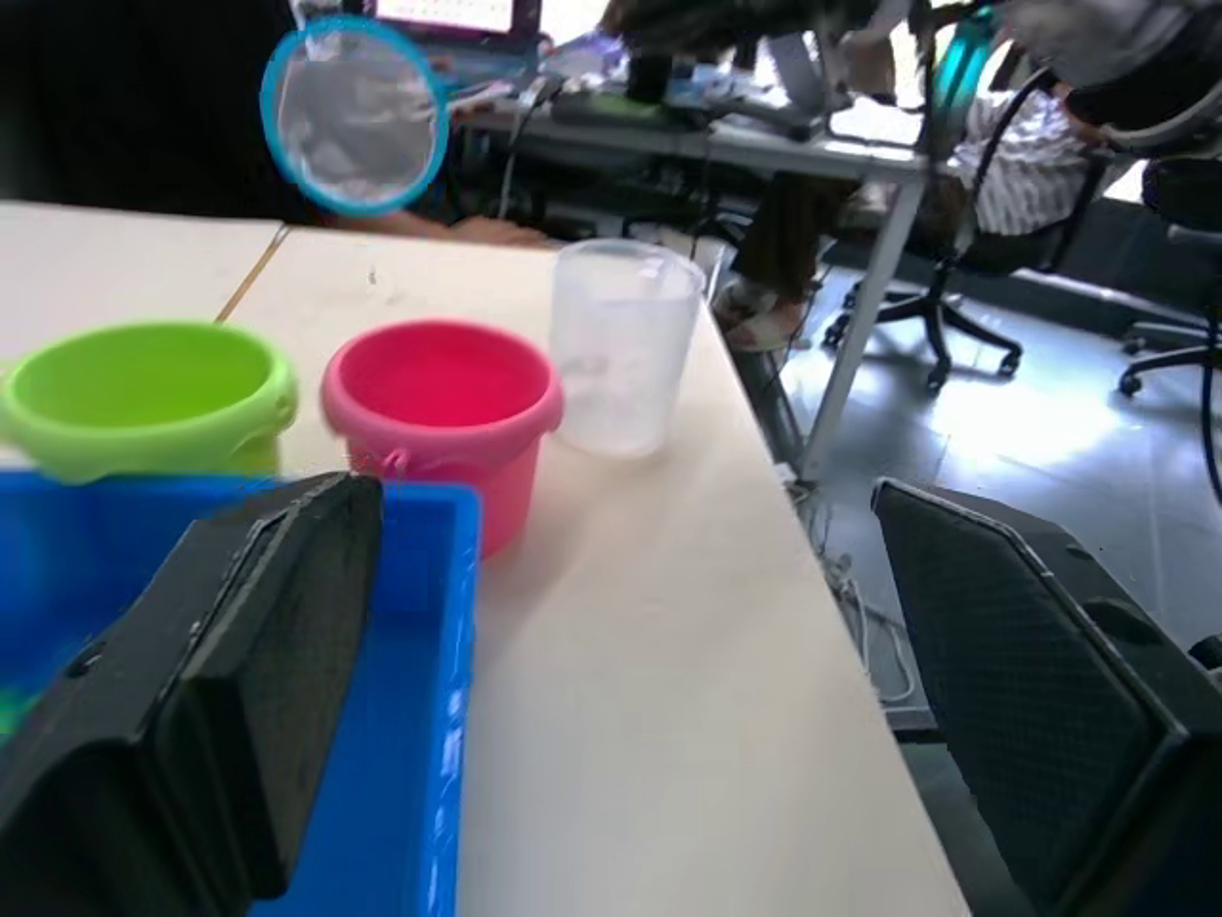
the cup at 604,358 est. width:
7.9 centimetres
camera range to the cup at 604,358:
43.0 centimetres
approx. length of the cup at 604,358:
13.8 centimetres
